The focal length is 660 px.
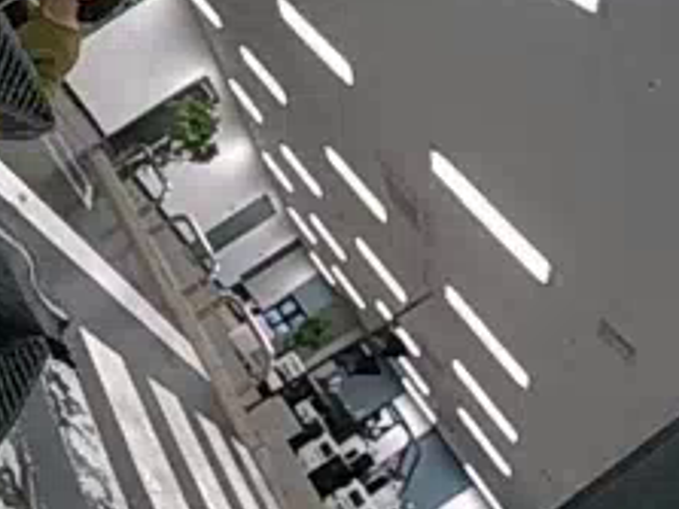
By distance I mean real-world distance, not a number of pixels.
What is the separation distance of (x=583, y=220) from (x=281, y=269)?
5570 mm

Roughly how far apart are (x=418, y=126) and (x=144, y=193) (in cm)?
404.4

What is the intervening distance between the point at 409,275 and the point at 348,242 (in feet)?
3.511

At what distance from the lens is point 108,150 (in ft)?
25.228

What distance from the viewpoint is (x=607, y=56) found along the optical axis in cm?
284.7

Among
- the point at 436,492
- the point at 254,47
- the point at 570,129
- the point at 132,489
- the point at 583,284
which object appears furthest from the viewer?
the point at 436,492

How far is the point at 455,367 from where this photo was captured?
8329mm

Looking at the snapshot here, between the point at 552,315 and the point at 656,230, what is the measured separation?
1.928 meters

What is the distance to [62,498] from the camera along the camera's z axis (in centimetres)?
237.8

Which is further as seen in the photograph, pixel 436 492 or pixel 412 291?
pixel 436 492

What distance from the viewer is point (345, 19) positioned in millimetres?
5078

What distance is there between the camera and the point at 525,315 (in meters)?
5.668

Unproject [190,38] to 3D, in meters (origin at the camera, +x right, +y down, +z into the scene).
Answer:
(-1.840, -2.660, 7.859)

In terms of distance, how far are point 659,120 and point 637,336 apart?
1.821 meters

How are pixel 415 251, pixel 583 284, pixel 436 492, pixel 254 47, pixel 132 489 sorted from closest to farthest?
1. pixel 132 489
2. pixel 583 284
3. pixel 415 251
4. pixel 254 47
5. pixel 436 492

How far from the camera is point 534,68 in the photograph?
337.4 centimetres

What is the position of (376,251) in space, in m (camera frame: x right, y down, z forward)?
(0.421, -0.046, 8.263)

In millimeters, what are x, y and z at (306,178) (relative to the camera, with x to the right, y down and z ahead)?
(-453, -983, 8476)

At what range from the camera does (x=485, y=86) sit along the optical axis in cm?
393.1

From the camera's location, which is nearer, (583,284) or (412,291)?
(583,284)

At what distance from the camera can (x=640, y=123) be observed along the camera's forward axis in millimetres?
2934

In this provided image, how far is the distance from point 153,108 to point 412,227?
3524mm

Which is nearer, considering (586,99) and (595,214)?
(586,99)
